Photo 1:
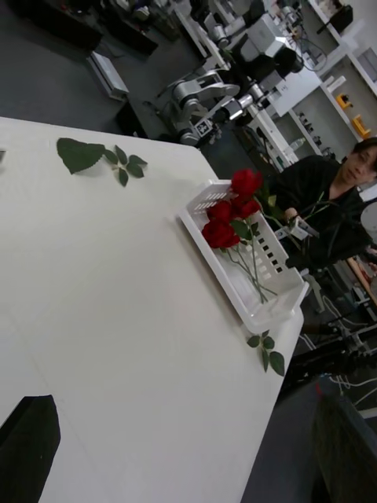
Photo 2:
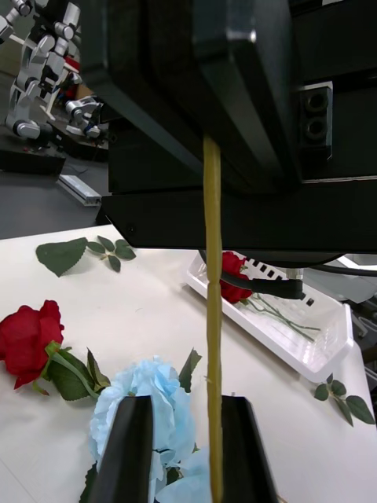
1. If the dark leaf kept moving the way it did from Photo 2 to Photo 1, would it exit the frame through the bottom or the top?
The top.
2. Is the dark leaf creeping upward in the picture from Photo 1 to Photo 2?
No.
